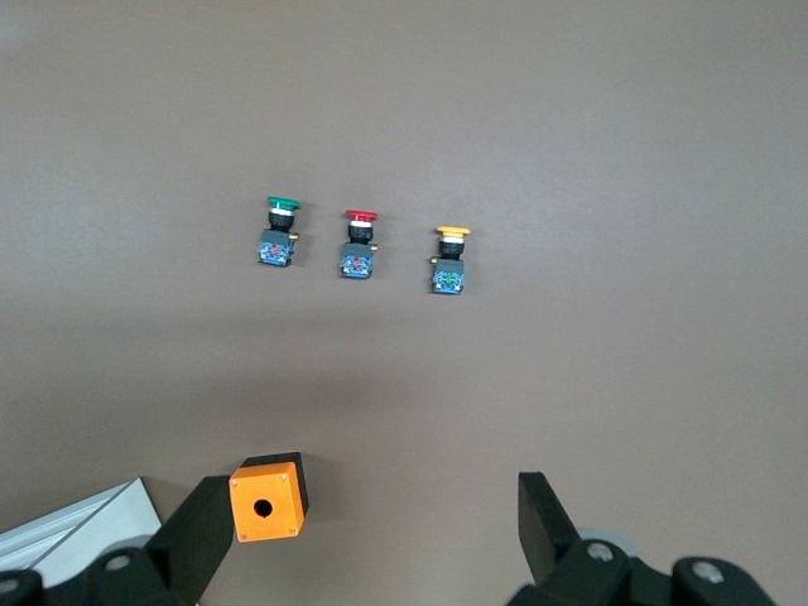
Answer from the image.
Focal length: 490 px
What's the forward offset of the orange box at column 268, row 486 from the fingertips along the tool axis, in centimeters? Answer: 37.3
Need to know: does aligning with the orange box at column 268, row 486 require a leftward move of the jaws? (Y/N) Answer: Y
